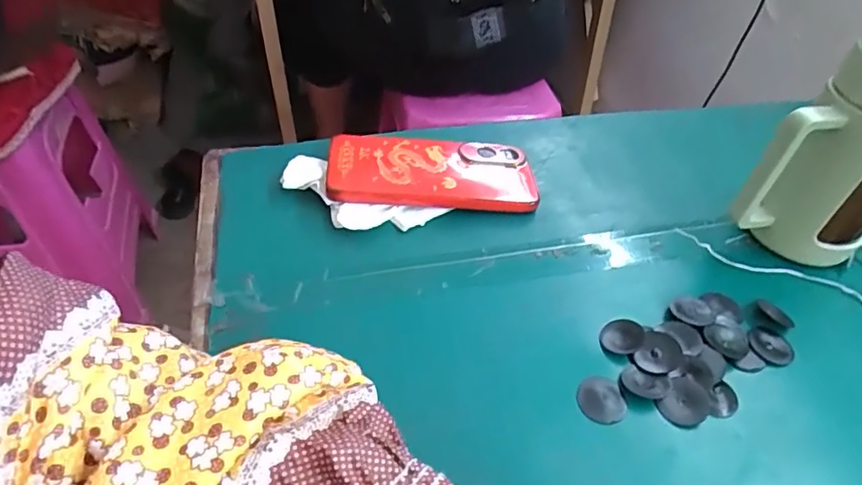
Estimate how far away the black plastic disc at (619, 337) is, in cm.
34.4
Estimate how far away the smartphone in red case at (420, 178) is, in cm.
42.8
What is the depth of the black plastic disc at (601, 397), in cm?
31.4
